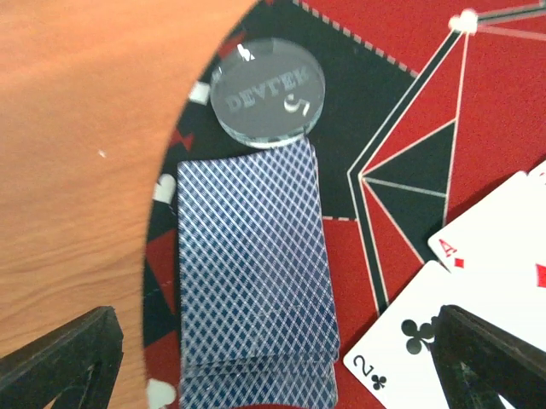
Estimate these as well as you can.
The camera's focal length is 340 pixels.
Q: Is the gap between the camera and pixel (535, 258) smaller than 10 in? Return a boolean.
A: True
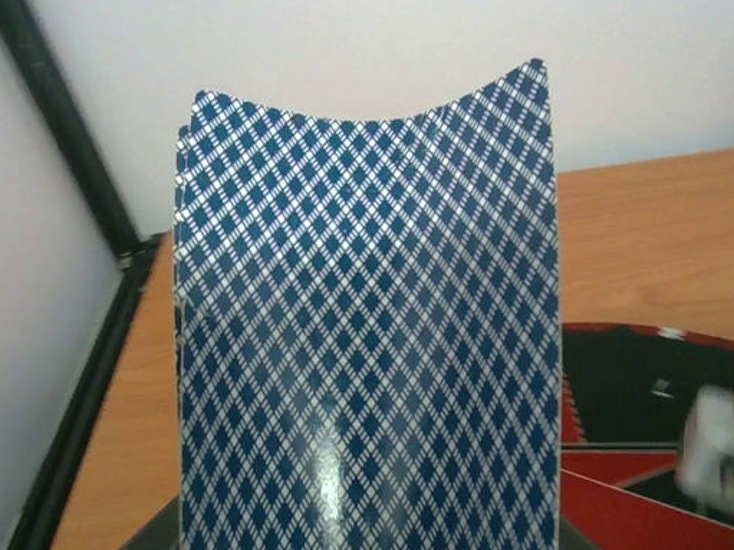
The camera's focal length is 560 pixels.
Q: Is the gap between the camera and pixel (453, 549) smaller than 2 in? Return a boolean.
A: False
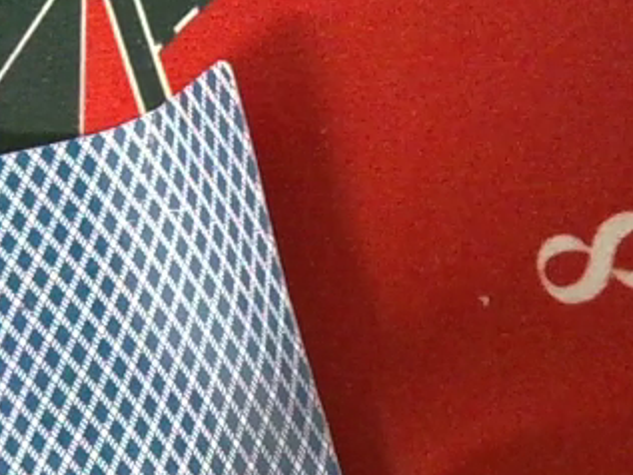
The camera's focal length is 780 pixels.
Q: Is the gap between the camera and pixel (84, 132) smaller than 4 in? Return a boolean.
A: False
